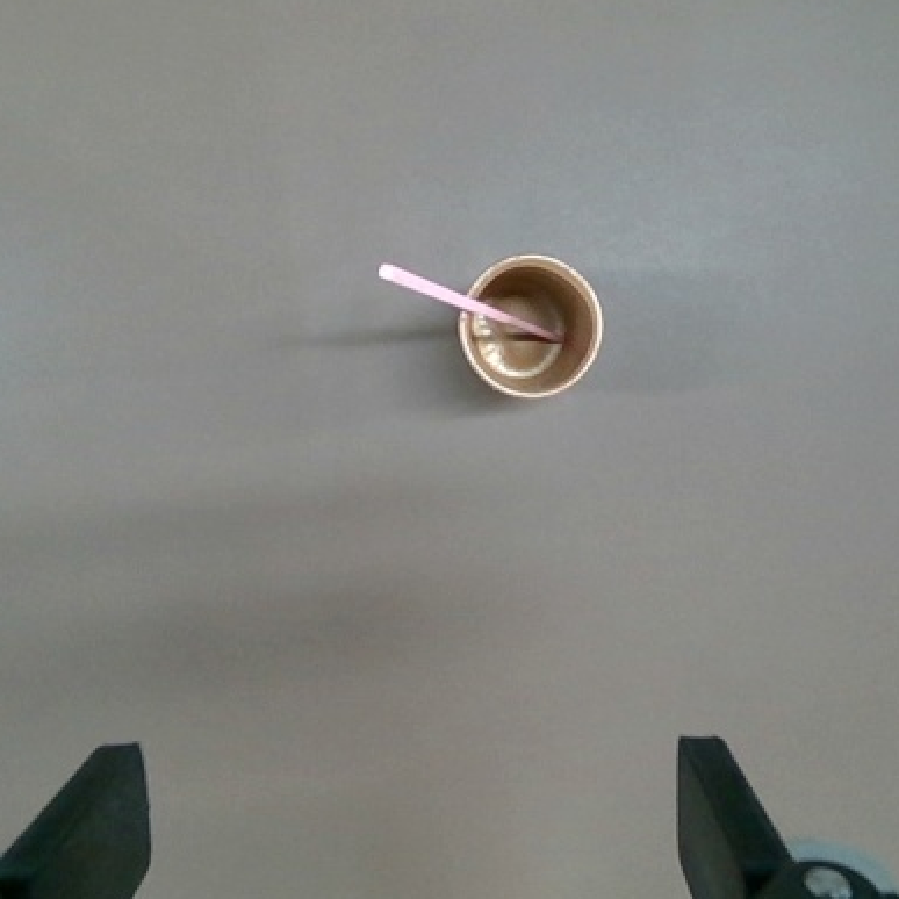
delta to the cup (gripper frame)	right: 5.2 cm, up: 10.2 cm, forward: 42.4 cm
